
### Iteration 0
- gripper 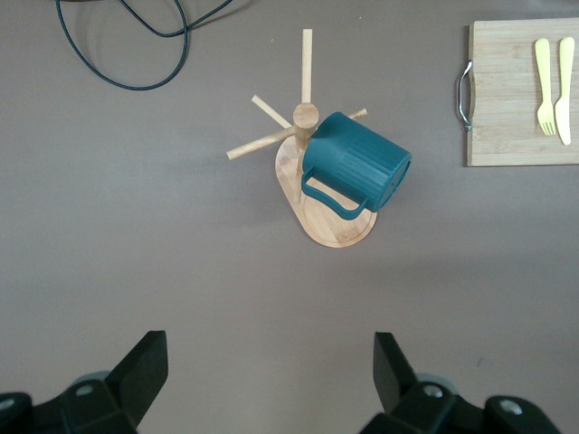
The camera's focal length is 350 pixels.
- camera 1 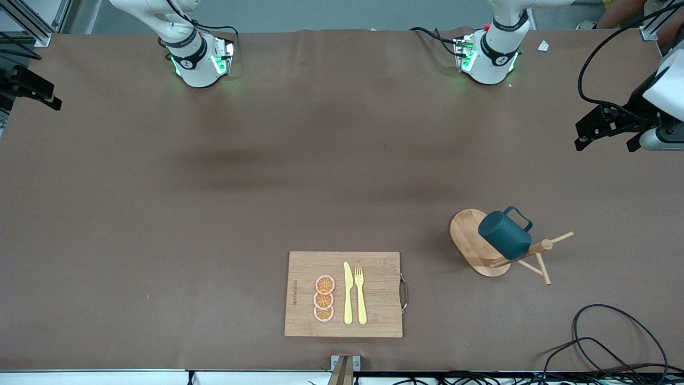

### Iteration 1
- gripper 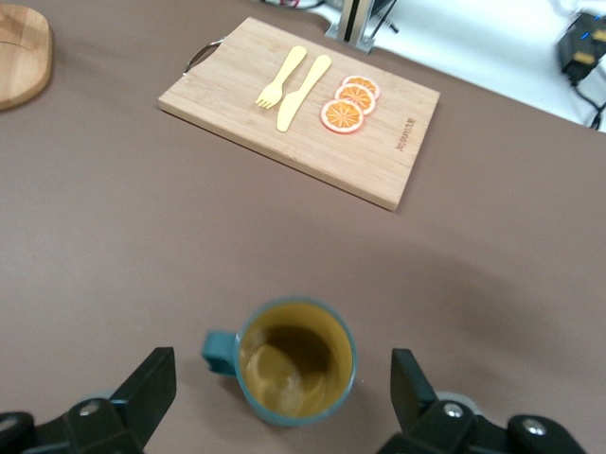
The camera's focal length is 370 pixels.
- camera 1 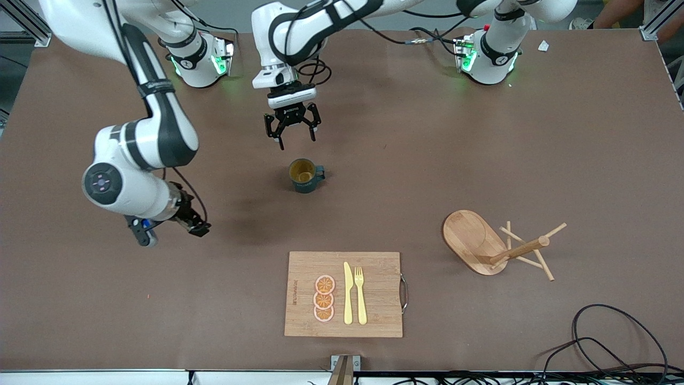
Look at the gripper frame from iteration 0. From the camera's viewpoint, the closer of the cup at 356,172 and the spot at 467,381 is the cup at 356,172.
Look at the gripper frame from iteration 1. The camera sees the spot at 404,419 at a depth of 12.9 cm.
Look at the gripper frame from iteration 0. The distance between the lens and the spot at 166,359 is 15.4 cm.
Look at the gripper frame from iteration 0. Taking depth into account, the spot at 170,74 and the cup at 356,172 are 42.7 cm apart.
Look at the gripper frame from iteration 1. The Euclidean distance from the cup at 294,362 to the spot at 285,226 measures 15.1 cm.
